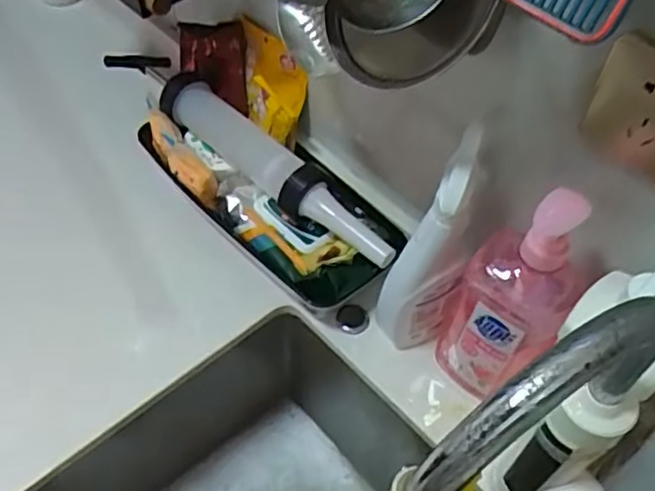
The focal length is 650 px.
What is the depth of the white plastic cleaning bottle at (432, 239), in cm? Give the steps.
Opposite edges: (482, 129), (392, 343)
True size: about 22.1 cm
Apparent size = sqrt((482 - 392)^2 + (343 - 129)^2) = 232 px
Distance from the camera = focal length * true size / apparent size = 650 * 22.1 / 232 = 61.9 cm
